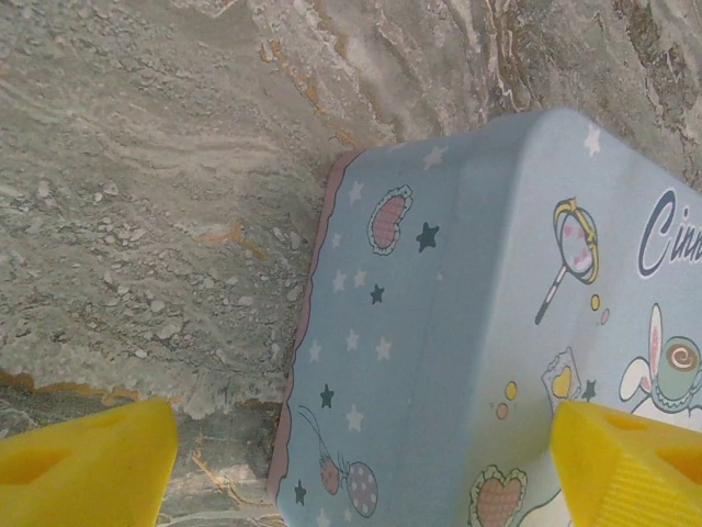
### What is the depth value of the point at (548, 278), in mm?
85 millimeters.

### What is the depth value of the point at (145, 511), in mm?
82 millimeters.

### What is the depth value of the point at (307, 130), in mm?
133 millimeters.

